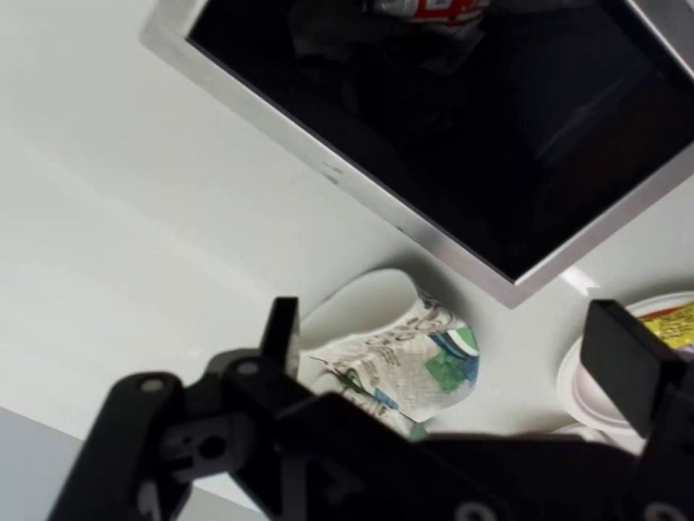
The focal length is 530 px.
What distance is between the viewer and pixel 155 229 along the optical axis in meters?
0.352

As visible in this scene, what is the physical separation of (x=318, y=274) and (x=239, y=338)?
9.0 centimetres

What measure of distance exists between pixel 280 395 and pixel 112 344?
1.188 ft

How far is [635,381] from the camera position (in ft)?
0.440

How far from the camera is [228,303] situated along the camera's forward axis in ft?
1.277

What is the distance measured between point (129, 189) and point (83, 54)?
0.084 meters

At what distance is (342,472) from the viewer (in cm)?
8.2

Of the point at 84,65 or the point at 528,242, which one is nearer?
the point at 84,65

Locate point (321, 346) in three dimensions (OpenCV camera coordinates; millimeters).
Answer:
(-18, 59, 363)

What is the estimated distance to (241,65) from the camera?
289 millimetres

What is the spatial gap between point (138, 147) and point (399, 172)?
159 mm

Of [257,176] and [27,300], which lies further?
[27,300]

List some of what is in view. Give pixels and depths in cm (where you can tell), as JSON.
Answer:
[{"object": "trash chute", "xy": [336, 165], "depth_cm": 32.1}, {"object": "red-and-white wrapper", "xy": [434, 9]}]

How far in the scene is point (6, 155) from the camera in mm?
322

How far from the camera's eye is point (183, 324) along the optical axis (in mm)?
404

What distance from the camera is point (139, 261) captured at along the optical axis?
369 millimetres

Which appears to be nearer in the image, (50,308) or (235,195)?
(235,195)

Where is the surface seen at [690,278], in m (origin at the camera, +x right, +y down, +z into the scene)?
(0.233, 0.012, 0.363)
